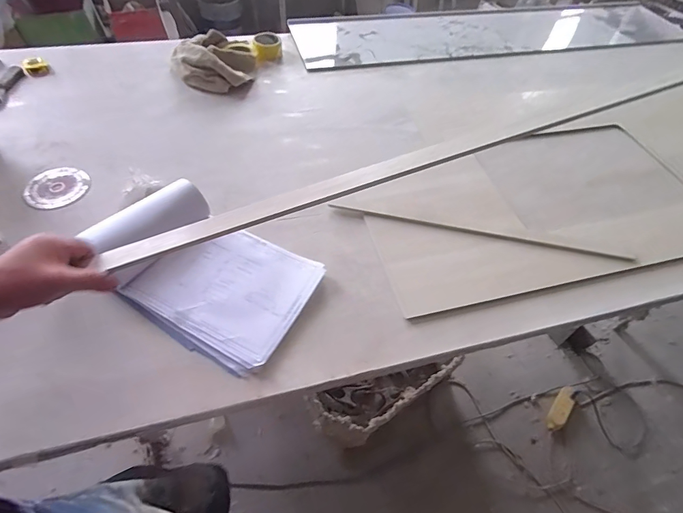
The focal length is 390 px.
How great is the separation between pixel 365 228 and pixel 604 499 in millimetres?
1399

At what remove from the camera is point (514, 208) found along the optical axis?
0.831 m

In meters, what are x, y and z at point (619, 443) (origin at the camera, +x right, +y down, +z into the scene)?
(1.029, 0.691, 1.435)

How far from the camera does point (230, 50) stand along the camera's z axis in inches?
46.19

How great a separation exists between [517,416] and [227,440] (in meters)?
1.086

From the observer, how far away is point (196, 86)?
1.101m

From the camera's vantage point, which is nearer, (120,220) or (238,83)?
(120,220)

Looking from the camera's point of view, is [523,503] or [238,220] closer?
[238,220]

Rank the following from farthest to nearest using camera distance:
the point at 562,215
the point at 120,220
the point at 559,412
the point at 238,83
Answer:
the point at 559,412 → the point at 238,83 → the point at 562,215 → the point at 120,220

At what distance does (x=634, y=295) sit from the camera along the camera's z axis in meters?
0.731

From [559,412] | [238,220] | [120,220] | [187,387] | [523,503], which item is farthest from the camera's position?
[559,412]

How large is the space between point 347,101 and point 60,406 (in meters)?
0.914

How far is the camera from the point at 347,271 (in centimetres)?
74.4

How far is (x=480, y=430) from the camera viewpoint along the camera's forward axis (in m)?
1.448

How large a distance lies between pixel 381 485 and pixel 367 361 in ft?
3.099

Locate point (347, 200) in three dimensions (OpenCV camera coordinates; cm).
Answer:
(1.2, -11.9, 82.9)

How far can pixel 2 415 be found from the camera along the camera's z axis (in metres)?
0.543

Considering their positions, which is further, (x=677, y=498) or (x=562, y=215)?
(x=677, y=498)

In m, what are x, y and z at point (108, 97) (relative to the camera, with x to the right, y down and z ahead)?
(-0.648, -0.440, 1.075)

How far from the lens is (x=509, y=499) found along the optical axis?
1318mm

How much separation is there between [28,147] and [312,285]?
2.616 ft

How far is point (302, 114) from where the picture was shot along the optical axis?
3.409 ft

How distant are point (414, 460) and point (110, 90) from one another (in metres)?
1.541
